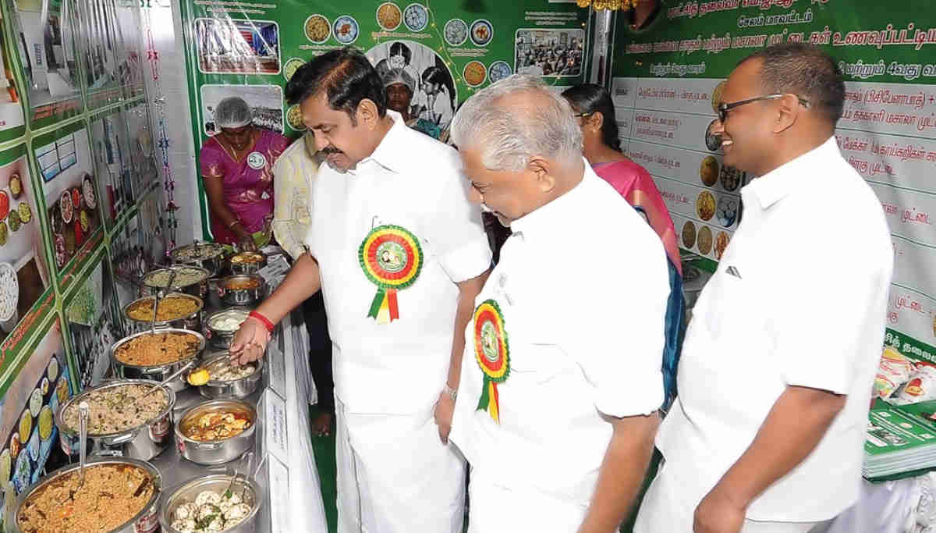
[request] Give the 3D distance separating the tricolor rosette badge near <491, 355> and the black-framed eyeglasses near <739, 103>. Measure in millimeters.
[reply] They're about 616 millimeters apart.
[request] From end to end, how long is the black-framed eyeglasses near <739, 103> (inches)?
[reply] I'd say 6.4 inches.
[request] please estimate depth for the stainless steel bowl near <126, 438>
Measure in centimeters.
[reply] The stainless steel bowl near <126, 438> sits about 130.6 centimeters away.
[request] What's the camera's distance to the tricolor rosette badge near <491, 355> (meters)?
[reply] The depth is 1.177 meters.
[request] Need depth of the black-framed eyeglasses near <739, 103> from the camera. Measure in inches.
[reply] Estimated at 48.0 inches.
